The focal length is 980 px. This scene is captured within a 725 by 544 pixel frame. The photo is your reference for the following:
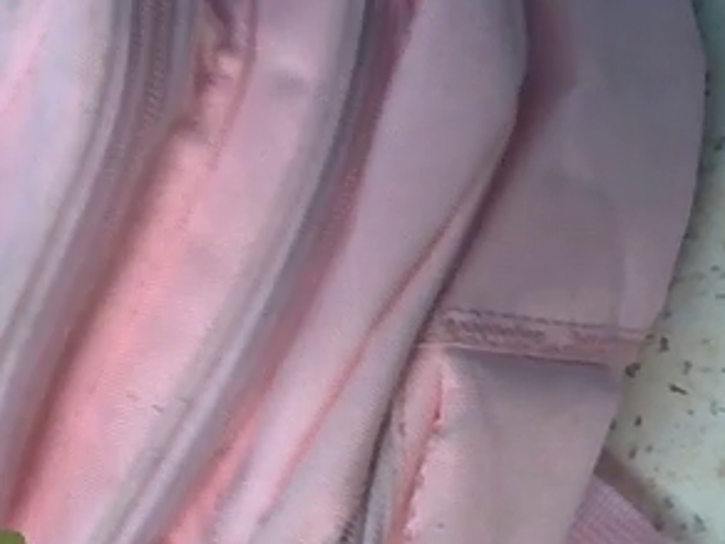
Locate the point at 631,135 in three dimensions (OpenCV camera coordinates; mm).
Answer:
(54, -27, 189)

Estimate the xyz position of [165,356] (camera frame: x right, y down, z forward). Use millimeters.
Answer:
(-39, 17, 200)

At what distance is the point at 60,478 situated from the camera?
0.734 ft

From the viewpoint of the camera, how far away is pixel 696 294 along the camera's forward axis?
0.21m

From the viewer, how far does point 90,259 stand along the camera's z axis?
0.644 feet

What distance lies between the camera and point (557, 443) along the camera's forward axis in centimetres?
18.5

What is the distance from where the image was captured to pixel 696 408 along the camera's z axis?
0.21 metres

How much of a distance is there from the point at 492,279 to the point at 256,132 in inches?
2.11

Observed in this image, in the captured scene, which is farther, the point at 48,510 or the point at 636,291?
the point at 48,510

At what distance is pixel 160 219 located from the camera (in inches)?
7.71

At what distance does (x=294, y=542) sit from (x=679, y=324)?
9.5 centimetres

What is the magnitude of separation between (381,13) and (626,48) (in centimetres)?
5.0

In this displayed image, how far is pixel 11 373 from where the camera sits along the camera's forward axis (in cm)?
20.8

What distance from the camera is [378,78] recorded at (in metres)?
0.18

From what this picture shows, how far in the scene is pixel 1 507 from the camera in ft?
0.74

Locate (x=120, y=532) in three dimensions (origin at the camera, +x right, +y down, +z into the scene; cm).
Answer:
(-5.2, 5.6, 21.5)

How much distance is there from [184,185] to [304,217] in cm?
2.6

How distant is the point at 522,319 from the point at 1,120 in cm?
11.1

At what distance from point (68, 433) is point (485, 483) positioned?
3.76 inches

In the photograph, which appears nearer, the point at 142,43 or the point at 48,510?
the point at 142,43
